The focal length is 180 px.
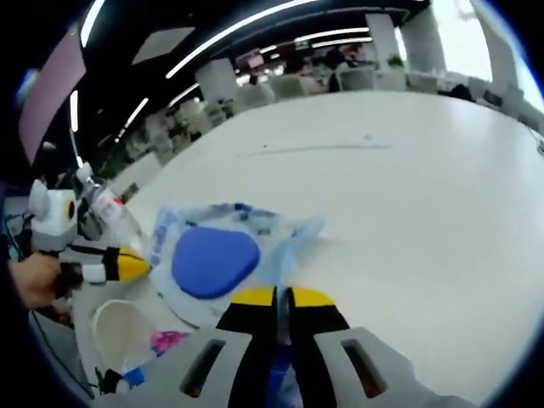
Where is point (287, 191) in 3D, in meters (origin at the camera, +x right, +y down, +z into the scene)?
(0.008, -0.019, 0.217)

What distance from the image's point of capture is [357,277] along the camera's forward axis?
115 mm

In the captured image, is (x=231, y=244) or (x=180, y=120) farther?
(x=180, y=120)

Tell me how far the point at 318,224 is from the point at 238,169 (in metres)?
0.211

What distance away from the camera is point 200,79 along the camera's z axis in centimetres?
382.4

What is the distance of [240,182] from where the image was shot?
27.4 centimetres

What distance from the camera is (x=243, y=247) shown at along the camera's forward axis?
0.504ft

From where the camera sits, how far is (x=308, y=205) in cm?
18.8

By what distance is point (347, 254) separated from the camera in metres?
0.132

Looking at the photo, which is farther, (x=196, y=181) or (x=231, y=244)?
(x=196, y=181)

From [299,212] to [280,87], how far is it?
2.321 m

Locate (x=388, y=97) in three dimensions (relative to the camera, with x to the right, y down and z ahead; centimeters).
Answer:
(37.8, -38.9, 46.4)

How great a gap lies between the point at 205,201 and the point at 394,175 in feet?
0.883

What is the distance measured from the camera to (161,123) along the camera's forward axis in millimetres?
3839

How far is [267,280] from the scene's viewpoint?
0.130 metres

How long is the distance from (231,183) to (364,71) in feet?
6.658

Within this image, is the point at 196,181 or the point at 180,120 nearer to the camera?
the point at 196,181
